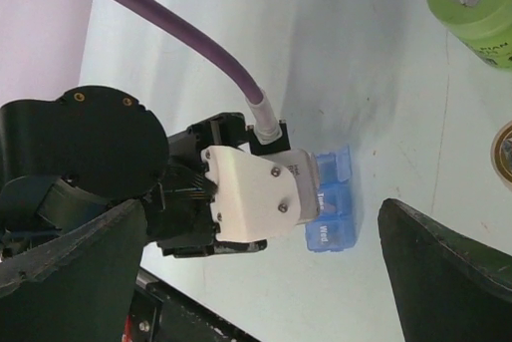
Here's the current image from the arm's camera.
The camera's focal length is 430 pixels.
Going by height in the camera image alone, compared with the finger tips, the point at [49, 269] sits lower.
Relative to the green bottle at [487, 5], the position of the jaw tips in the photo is lower.
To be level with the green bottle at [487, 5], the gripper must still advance 123 mm.
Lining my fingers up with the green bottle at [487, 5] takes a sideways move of 119 mm right.
